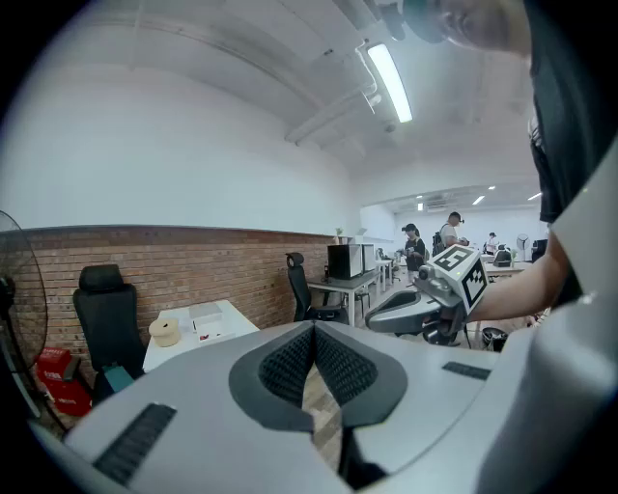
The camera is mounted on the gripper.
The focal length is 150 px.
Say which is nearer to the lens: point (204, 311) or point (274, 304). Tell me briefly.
Looks like point (204, 311).

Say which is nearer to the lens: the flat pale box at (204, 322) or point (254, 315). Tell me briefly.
Looks like the flat pale box at (204, 322).

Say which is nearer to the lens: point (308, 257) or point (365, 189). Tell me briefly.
Looks like point (308, 257).

